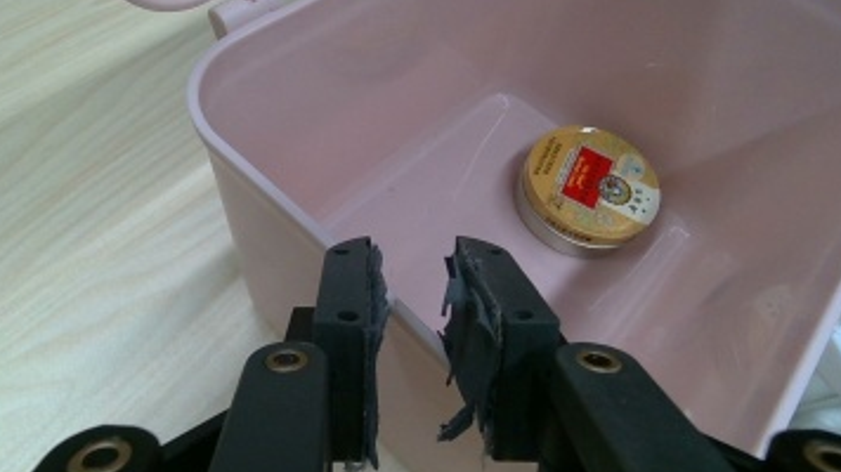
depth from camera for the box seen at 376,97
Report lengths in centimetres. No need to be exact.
22cm
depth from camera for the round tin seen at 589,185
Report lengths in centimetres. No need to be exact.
26cm
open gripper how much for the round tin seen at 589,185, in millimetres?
67mm
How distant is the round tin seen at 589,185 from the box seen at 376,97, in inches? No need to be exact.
5in
